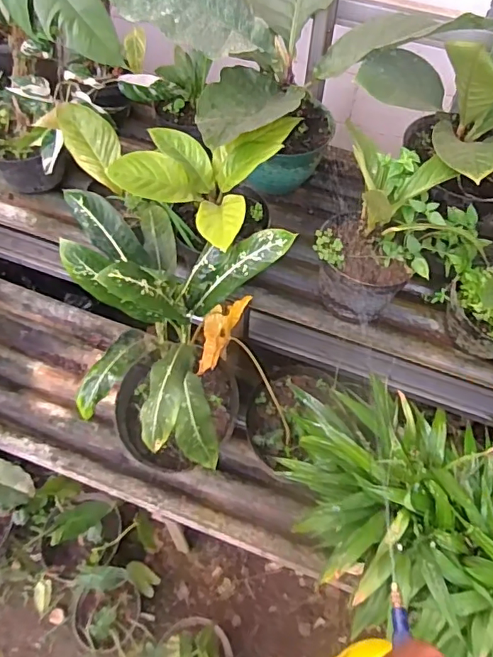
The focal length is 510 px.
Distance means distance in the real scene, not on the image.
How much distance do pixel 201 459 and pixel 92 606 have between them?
66.6cm

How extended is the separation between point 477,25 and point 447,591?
2.954ft

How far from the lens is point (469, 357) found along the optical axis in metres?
0.98

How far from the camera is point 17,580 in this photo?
1.48 metres

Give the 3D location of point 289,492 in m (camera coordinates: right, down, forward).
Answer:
(0.099, 0.329, 1.196)

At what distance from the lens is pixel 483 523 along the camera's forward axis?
34.72 inches

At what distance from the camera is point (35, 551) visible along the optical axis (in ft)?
4.83

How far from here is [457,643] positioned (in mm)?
858

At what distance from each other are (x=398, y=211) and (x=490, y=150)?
0.18 meters

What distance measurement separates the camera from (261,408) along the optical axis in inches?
44.09

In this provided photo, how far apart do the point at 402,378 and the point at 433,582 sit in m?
0.47

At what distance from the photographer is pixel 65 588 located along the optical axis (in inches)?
56.33

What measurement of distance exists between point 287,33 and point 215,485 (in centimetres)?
98.5

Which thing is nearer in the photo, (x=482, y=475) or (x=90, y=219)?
(x=90, y=219)

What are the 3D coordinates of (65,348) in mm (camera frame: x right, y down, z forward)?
(-437, 27, 1301)

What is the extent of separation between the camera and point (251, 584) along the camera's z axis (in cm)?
158.4

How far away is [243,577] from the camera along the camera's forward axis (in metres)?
1.58

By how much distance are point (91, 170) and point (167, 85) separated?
9.90 inches

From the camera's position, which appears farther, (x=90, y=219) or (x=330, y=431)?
(x=330, y=431)

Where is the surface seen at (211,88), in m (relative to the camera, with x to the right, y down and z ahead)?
(-0.061, -0.434, 0.838)
